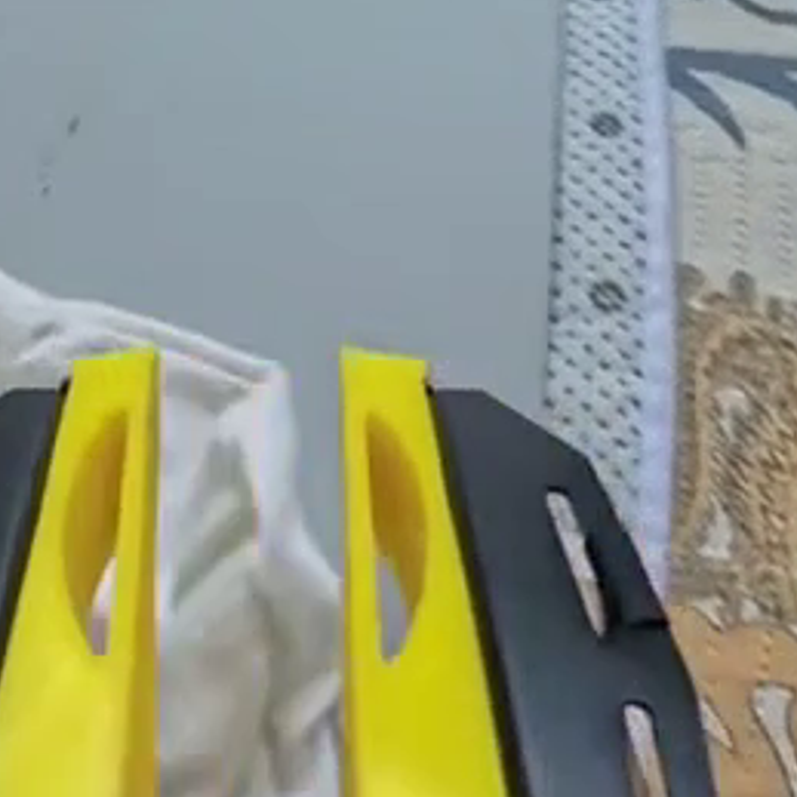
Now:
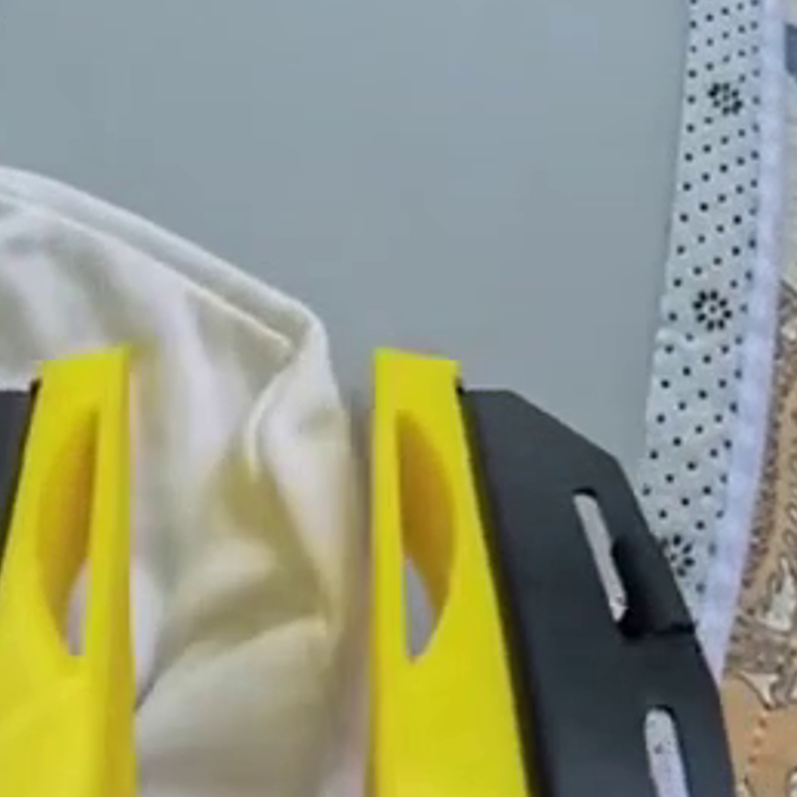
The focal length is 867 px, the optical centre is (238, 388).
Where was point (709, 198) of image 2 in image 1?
[596, 208]
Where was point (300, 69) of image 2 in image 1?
[258, 185]
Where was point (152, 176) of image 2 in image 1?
[159, 282]
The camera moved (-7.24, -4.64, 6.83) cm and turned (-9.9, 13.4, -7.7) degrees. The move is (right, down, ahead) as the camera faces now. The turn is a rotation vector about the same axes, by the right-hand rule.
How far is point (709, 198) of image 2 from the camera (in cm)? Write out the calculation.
In image 1: (596, 208)
Lens distortion: too large to triangulate
Depth ~ 23.9 cm
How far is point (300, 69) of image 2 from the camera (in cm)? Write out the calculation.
In image 1: (258, 185)
Lens distortion: too large to triangulate
Depth ~ 24.7 cm
